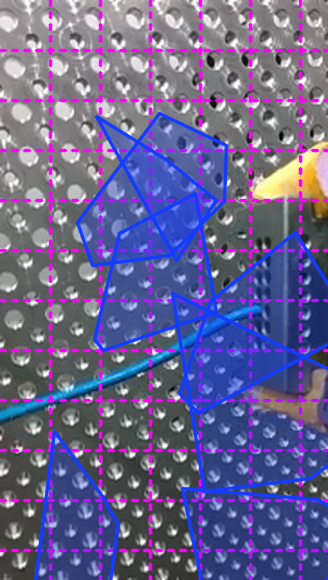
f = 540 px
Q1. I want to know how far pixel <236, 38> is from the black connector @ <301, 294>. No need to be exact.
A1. About 21 centimetres.

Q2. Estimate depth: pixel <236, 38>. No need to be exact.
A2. About 29 centimetres.

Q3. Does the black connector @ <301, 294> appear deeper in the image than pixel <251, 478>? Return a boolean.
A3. False

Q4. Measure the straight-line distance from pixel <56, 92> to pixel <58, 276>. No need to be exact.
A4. About 9 centimetres.

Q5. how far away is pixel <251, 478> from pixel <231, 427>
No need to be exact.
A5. About 4 centimetres.

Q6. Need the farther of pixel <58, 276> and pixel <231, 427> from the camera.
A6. Pixel <231, 427>.

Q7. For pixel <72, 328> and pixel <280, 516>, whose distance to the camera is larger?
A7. Pixel <280, 516>.

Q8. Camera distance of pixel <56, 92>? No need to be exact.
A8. About 27 centimetres.

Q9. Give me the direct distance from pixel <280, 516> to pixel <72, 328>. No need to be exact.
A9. About 19 centimetres.

